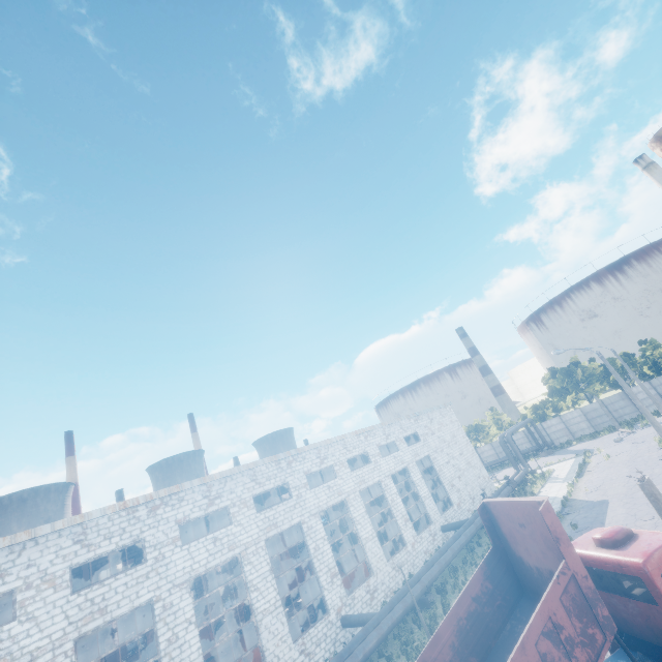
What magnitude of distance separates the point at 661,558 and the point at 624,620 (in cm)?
238

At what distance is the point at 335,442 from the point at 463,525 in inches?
486

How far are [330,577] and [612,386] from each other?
50.1m

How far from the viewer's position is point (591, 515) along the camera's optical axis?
21.7 metres

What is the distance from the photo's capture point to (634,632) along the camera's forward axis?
877 centimetres

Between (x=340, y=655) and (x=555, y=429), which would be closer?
(x=340, y=655)

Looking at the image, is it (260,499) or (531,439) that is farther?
(531,439)

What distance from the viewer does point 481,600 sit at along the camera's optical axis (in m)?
9.67

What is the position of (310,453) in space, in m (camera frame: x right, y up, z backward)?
(-1.53, -9.32, -25.17)

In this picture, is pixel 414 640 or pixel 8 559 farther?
pixel 414 640

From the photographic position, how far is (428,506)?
30.4 m

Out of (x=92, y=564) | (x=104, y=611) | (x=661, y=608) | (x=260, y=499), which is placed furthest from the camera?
(x=260, y=499)

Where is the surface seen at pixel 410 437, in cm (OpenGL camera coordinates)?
(891, -1193, -3725)

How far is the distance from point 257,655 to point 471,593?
16171mm

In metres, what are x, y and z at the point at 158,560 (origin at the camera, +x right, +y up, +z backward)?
(-8.30, -11.04, -15.95)

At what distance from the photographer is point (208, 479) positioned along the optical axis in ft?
62.9

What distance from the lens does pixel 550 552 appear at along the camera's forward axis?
8.55 metres

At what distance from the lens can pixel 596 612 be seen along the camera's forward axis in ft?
24.0

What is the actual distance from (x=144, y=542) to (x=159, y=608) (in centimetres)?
286

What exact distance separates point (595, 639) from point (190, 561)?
16750 millimetres

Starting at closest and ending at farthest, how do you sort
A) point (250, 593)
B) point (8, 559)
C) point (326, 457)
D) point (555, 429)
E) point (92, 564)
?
point (8, 559)
point (250, 593)
point (326, 457)
point (92, 564)
point (555, 429)

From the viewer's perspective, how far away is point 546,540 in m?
8.59

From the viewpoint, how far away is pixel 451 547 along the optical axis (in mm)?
23156
